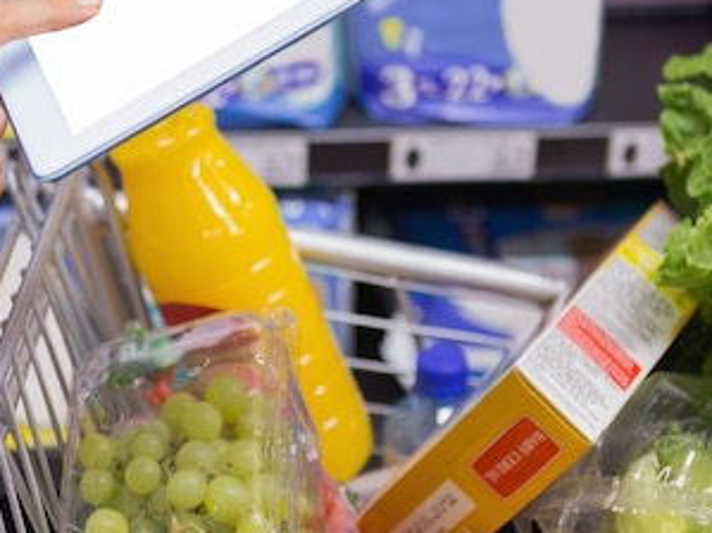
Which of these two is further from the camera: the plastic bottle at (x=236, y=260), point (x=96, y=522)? the plastic bottle at (x=236, y=260)
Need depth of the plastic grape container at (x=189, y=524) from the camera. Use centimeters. 111.9 centimeters
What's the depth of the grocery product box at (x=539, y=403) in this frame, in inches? 47.7 inches
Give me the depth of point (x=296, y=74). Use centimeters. 193.7 centimeters
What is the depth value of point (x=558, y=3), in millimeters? 1922 millimeters
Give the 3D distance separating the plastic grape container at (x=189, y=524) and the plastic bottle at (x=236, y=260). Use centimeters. 28.5 centimeters
